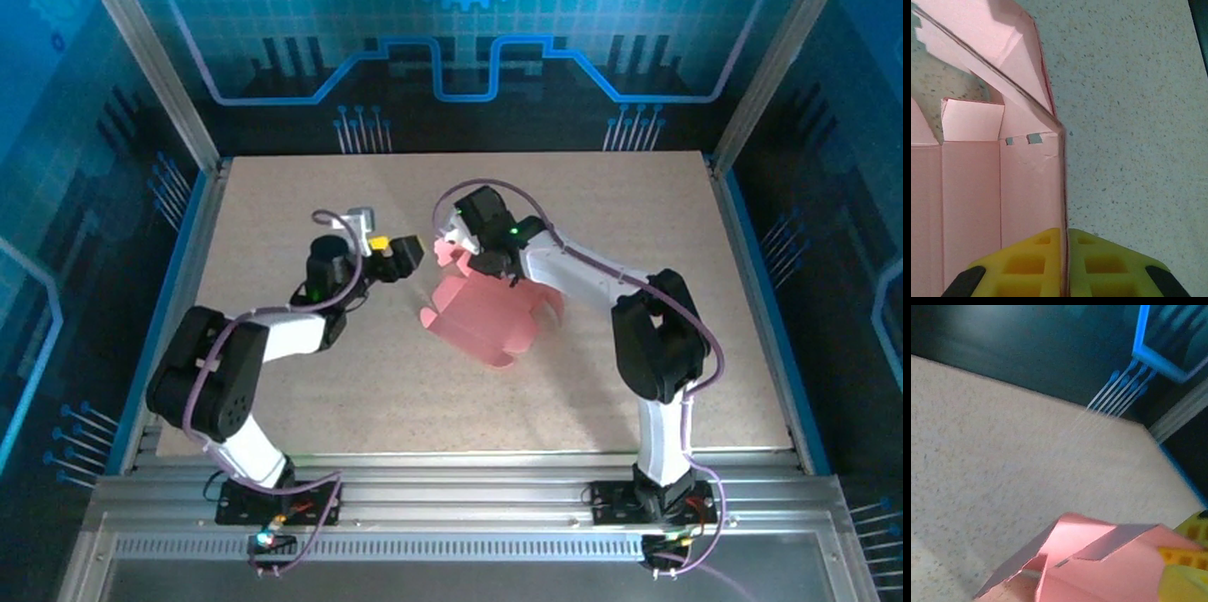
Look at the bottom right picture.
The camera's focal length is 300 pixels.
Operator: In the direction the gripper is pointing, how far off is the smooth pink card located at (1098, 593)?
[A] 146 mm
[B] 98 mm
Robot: A
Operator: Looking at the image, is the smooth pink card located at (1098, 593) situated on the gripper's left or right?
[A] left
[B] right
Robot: B
